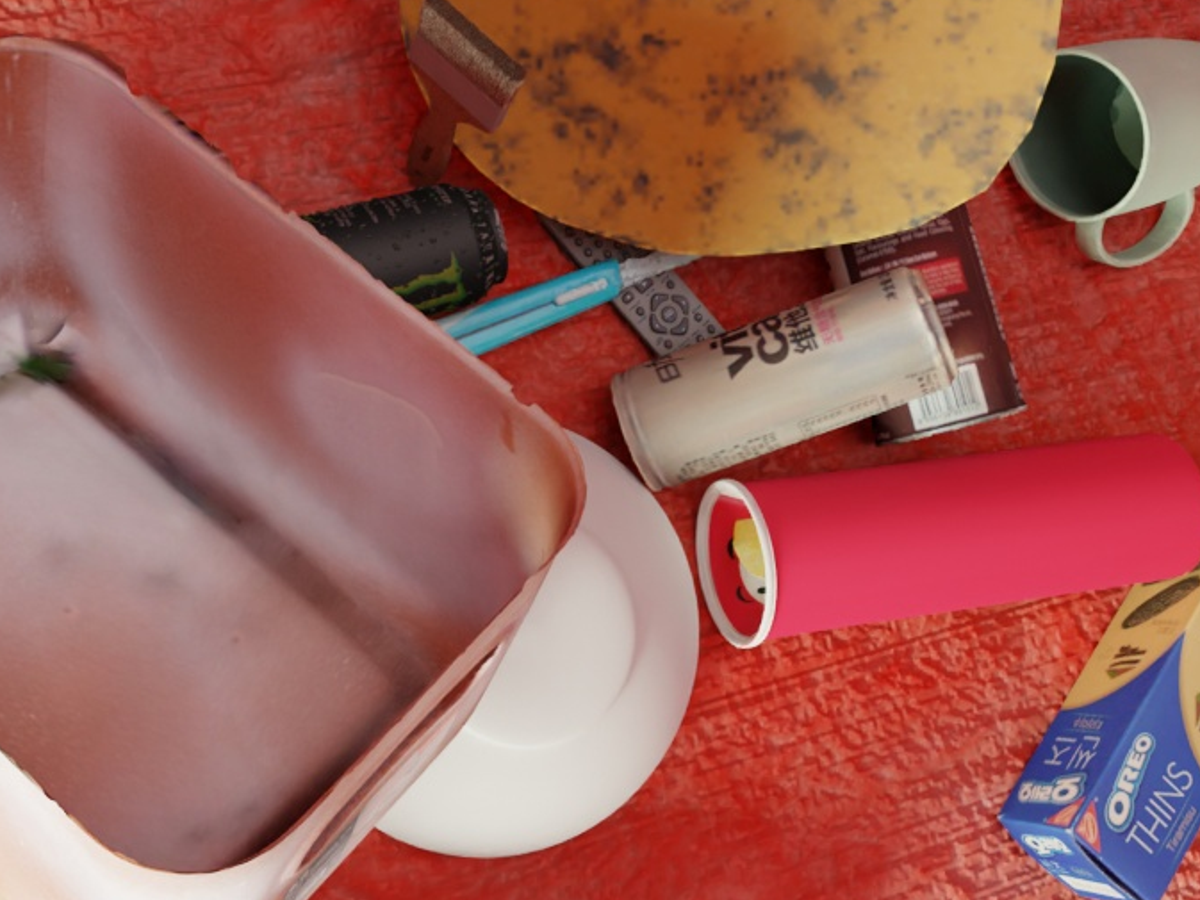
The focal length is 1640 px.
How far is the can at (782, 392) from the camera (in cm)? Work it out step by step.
Endpoints: (622, 439), (939, 318)
True size: about 14.1 cm
Size in pixels = sqrt((939 - 622)^2 + (439 - 318)^2) = 339 px
Depth = focal length * true size / size in pixels = 1640 * 14.1 / 339 = 68.2 cm
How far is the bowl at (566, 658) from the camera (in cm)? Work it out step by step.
Endpoints: (615, 457), (423, 851)
True size: about 17.3 cm
Size in pixels = sqrt((615 - 423)^2 + (851 - 457)^2) = 438 px
Depth = focal length * true size / size in pixels = 1640 * 17.3 / 438 = 64.8 cm
